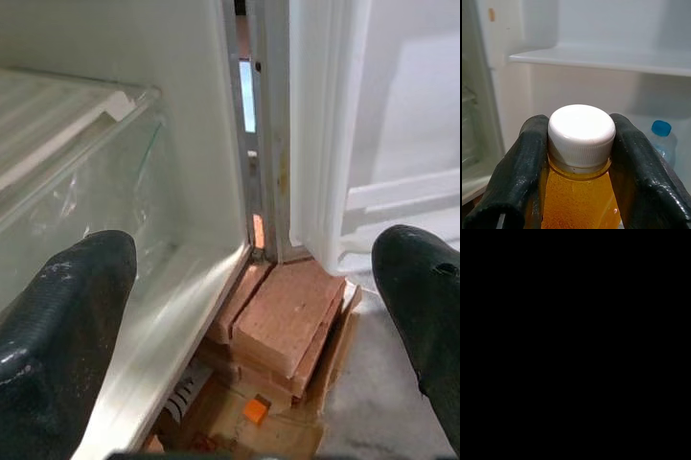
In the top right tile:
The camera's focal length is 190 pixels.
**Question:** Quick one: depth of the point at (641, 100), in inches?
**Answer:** The camera is 13.2 inches from the point at (641, 100).

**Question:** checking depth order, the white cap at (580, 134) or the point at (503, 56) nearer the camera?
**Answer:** That would be the white cap at (580, 134).

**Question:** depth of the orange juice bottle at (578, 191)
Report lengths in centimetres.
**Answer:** 8.5 centimetres.

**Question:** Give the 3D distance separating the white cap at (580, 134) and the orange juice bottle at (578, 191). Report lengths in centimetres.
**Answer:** Close to 2.9 centimetres.

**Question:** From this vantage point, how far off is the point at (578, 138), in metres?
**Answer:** It's 0.071 metres away.

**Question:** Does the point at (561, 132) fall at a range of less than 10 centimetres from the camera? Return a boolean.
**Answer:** True

